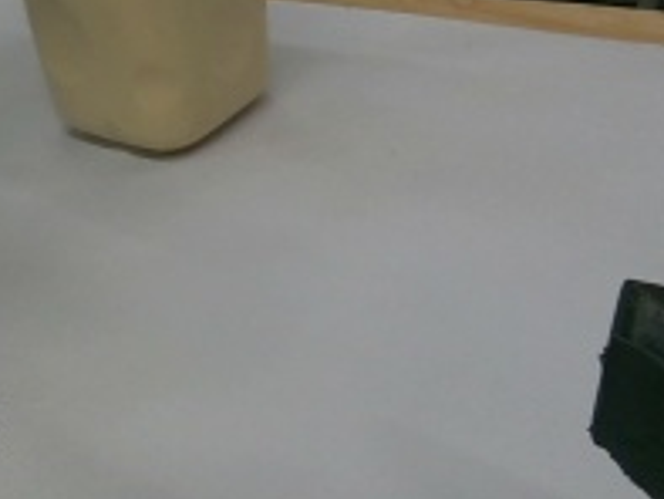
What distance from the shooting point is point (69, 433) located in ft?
0.63

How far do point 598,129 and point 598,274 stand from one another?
9.5 cm

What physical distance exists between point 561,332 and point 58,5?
0.715 feet

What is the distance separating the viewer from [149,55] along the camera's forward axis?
0.913 feet

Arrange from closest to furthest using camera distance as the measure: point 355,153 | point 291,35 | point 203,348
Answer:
point 203,348, point 355,153, point 291,35

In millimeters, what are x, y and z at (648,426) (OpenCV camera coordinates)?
(35, 20, 89)

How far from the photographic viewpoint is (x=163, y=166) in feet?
1.01

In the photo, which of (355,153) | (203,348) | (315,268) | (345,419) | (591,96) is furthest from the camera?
(591,96)

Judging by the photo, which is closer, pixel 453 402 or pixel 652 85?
pixel 453 402

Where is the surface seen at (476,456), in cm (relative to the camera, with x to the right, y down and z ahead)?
(3.5, 5.2, 18.8)

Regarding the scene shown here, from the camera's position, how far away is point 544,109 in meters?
0.33

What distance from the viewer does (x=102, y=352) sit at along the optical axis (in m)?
0.22

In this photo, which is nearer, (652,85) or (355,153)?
(355,153)

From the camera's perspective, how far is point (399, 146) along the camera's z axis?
0.31 meters

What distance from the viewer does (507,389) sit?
0.20m

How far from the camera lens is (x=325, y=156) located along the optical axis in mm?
308

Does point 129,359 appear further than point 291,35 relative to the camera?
No

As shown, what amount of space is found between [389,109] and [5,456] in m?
0.22

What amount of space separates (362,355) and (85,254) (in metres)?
0.11

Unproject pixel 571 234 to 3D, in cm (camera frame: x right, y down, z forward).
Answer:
(7.8, -0.5, 26.0)

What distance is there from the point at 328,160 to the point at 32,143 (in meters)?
0.14

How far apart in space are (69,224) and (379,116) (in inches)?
5.68

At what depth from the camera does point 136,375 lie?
0.689 ft
